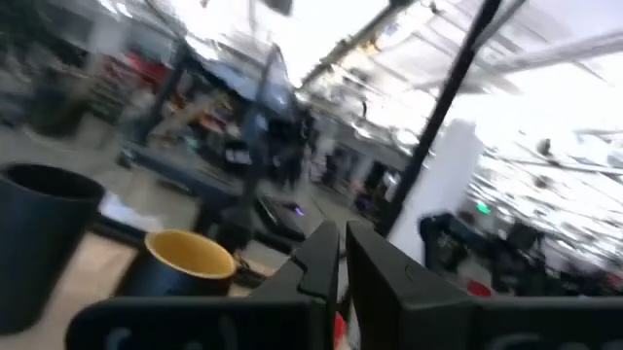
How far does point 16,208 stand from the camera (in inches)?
8.88

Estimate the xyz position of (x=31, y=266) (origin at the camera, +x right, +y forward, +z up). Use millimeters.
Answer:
(-224, 247, -70)

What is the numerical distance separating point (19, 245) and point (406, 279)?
0.975 feet

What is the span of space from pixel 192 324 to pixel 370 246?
5.6cm

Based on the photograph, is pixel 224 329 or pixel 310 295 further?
pixel 310 295

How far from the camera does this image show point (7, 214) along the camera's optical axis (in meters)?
0.226

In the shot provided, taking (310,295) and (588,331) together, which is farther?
(310,295)

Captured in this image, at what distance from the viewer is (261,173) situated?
0.839 meters

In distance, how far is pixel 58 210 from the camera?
0.238m

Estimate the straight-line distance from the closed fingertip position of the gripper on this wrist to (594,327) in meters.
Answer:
0.076

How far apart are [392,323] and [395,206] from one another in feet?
2.310

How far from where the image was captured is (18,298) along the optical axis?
25.0cm

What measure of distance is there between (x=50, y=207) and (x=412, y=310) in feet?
0.918

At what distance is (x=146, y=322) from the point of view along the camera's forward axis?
0.117ft

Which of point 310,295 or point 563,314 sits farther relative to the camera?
point 310,295

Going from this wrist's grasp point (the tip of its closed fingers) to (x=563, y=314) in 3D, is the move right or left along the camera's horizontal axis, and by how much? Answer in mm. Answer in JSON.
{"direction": "right", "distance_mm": 19}

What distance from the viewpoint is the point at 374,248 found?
8.2cm

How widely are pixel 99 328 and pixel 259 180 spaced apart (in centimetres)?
80.3

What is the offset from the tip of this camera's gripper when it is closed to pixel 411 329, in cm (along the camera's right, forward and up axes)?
(0.7, -5.5, -0.7)

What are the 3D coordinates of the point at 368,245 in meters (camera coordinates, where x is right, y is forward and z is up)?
(0.015, 0.085, -0.018)

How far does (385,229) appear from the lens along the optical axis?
0.762 m

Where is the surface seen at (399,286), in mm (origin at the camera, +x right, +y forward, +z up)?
(17, 63, -22)

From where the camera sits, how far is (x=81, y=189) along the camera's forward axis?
0.270 m

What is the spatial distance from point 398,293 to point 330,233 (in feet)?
0.118
